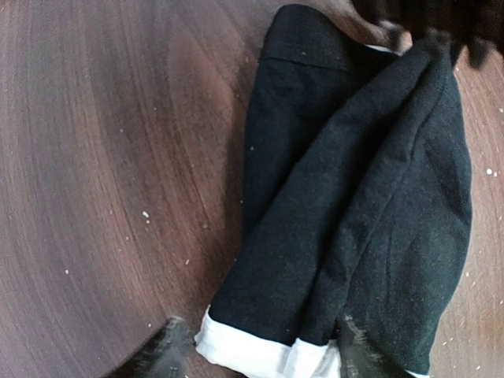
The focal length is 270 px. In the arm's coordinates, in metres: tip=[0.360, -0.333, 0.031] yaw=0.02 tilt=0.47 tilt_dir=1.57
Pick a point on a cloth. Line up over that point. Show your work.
Cloth: at (357, 213)
Where the gripper would land: (261, 334)
Error right in the picture ≈ 0.032 m
Error up in the picture ≈ 0.047 m
Picture right, in the arm's axes = (cos(yaw), sin(yaw)) = (cos(0.02), sin(0.02)) = (1.000, 0.020)
Picture up, in the arm's axes = (-sin(yaw), cos(yaw)) = (-0.020, 1.000)
Move = error right · picture right + error up · picture up = 0.032 · (1.000, 0.020) + 0.047 · (-0.020, 1.000) = (0.031, 0.048) m
Target = tip + move = (0.360, -0.333) + (0.031, 0.048) = (0.391, -0.285) m
Length of the move = √(0.031² + 0.048²) = 0.057 m
Lined up before the move (within 0.02 m)? 0.057 ≥ 0.02, so no
